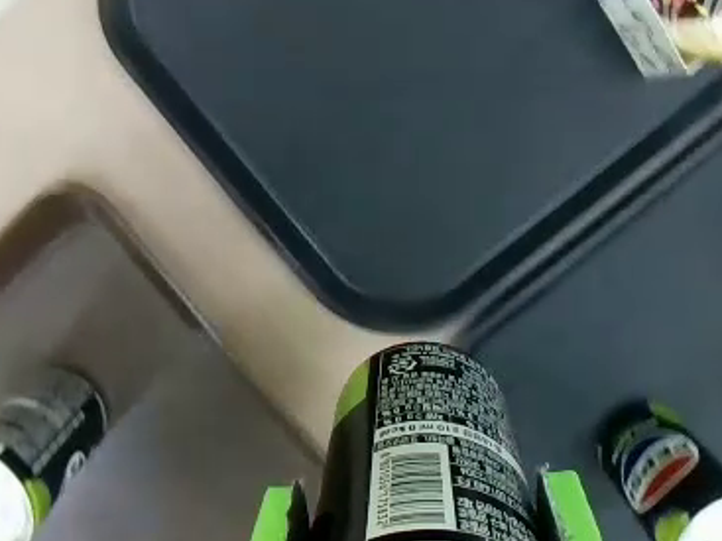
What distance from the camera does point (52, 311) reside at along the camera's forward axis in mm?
366

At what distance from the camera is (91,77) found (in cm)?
34.1

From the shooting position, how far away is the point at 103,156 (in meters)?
0.35

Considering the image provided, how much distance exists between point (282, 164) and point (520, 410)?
0.608 ft

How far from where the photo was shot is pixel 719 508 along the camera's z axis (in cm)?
27.5

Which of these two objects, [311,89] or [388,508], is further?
[311,89]

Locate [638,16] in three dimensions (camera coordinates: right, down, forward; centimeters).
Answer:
(12.8, -12.0, 30.3)

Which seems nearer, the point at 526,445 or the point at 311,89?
the point at 311,89

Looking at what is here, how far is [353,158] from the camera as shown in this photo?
352 millimetres

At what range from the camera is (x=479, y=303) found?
36.9 centimetres

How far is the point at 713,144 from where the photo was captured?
0.35 meters

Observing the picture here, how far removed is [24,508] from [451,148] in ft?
0.85

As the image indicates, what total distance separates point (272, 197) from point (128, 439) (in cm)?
16.0

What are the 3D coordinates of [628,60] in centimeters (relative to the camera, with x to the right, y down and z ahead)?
(13.7, -11.0, 34.2)

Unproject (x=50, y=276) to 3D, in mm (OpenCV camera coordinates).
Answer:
(-169, 2, 362)

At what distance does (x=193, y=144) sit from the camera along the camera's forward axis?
0.34 meters

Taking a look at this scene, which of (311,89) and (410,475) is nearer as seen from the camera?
(410,475)

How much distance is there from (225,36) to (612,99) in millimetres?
199

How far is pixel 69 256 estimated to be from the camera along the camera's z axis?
14.18 inches

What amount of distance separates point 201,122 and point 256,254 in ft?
0.24

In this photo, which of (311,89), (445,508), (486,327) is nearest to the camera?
(445,508)

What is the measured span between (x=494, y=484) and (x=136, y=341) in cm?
27.3

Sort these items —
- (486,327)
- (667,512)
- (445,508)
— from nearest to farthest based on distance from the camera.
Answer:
(445,508) → (667,512) → (486,327)
